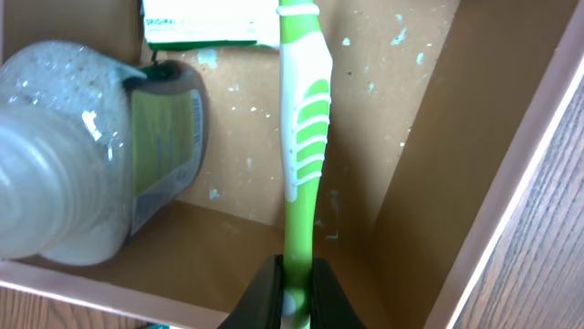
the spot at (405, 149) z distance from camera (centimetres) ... 19
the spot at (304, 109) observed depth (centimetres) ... 7
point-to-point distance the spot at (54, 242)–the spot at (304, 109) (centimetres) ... 8
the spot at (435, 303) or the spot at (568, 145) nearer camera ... spot at (435, 303)
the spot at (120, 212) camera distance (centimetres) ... 11
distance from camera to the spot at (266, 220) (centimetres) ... 22
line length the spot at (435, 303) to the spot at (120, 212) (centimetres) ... 13
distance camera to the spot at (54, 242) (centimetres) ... 9
